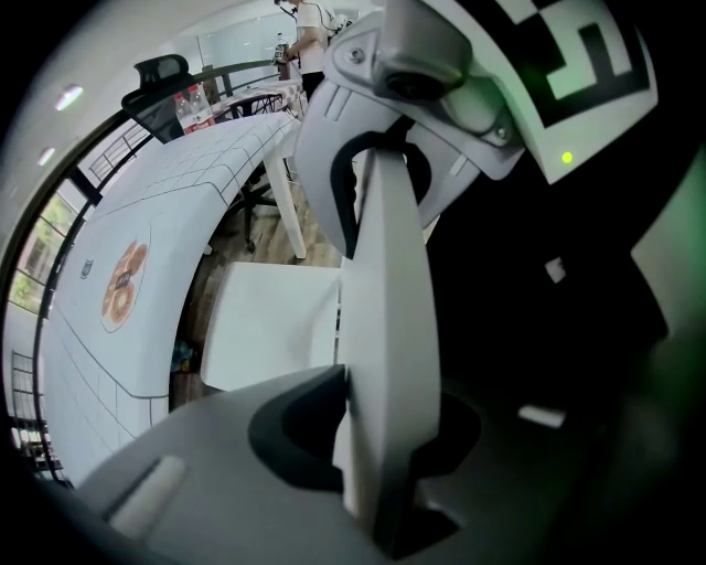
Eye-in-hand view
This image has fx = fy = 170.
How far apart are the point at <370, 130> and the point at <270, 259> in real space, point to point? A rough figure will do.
1009 mm
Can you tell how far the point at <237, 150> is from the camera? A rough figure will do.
227 mm
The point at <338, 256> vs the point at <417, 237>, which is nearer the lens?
the point at <417, 237>
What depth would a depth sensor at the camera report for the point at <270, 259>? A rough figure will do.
935 mm
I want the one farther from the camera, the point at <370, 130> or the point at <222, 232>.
the point at <222, 232>
